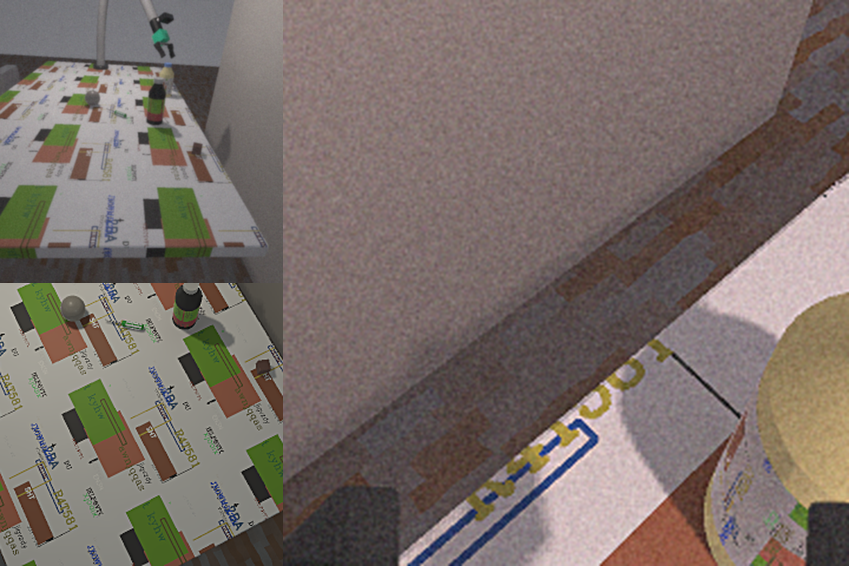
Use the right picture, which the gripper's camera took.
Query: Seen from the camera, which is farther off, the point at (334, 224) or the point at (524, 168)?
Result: the point at (524, 168)
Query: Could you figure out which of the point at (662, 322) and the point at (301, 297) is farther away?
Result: the point at (662, 322)
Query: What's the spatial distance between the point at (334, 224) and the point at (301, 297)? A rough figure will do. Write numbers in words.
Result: eighty-two millimetres
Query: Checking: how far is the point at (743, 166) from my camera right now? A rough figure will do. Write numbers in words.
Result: one thousand two hundred ninety-five millimetres
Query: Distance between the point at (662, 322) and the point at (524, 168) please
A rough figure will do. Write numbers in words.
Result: three hundred twenty-eight millimetres
